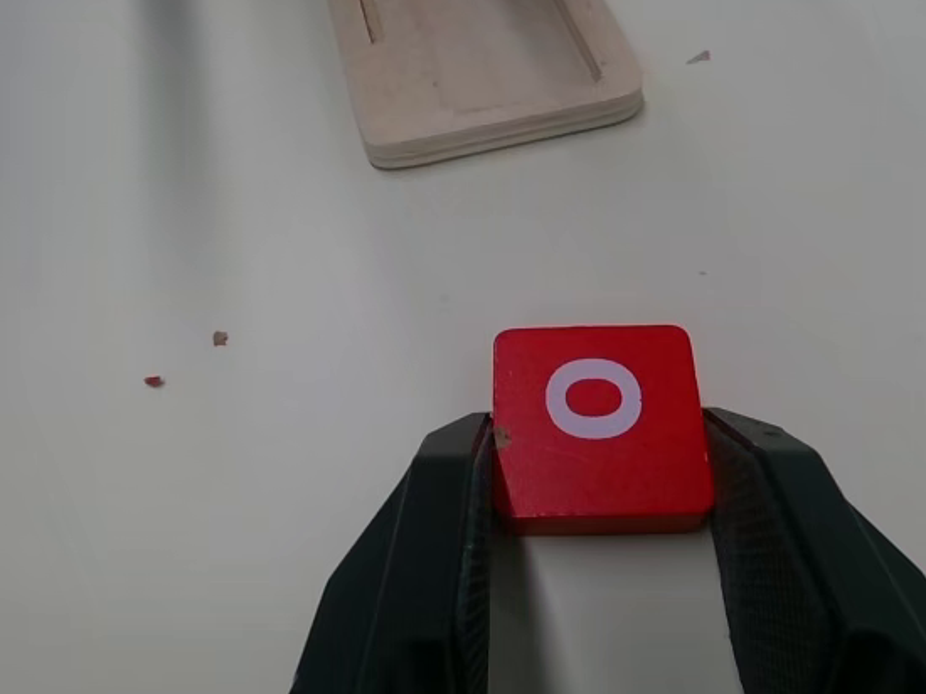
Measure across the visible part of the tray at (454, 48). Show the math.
True span: about 6.3 cm
Endpoints: (344, 72), (611, 15)
Span in the image = sqrt((611 - 344)^2 + (72 - 15)^2) = 273 px
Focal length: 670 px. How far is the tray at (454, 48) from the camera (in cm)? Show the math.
Distance from the camera = focal length * true span / span in the image = 670 * 6.3 / 273 = 15.5 cm
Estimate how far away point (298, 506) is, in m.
0.106
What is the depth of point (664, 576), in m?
0.101
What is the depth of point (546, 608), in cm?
9.8
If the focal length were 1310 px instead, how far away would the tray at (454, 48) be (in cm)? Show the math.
Distance from the camera = focal length * true span / span in the image = 1310 * 6.3 / 273 = 30.2 cm
